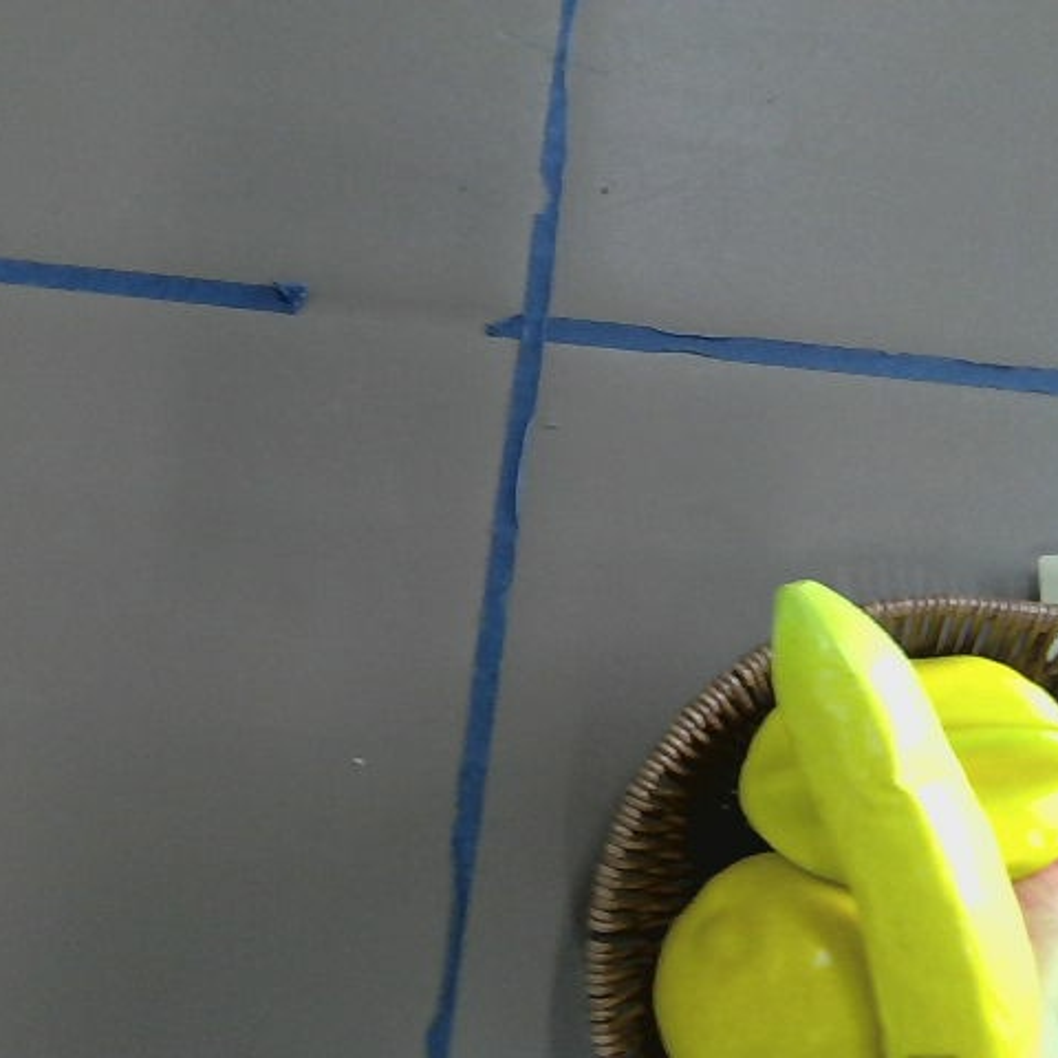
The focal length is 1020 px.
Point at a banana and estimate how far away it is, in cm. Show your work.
Location: (953, 964)
Opposite edges: (837, 843), (975, 799)
Size in pixels = √((975 - 837)² + (843 - 799)²) = 145 px
Actual size ≈ 3.7 cm
Depth = focal length × actual size / size in pixels = 1020 × 3.7 / 145 = 26.0 cm
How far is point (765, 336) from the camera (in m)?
0.386
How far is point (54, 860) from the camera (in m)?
0.366
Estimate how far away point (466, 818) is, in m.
0.365
